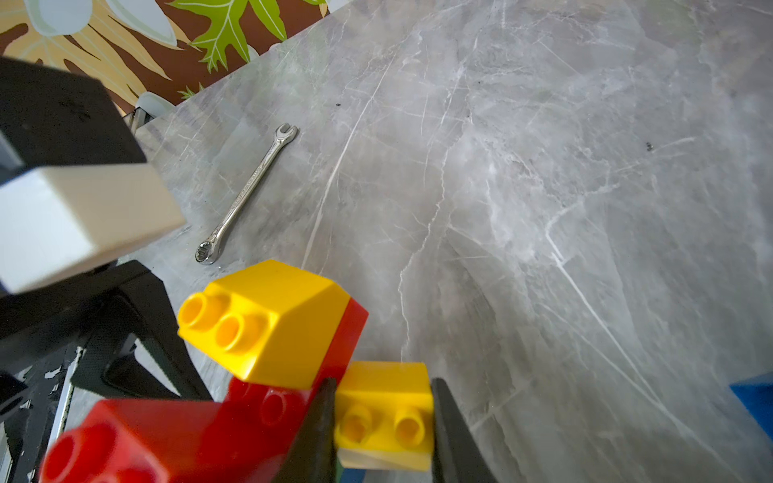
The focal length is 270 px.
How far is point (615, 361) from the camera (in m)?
0.15
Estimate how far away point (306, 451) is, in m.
0.07
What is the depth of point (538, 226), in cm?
19.0
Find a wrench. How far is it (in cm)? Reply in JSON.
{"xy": [247, 192], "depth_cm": 29.0}
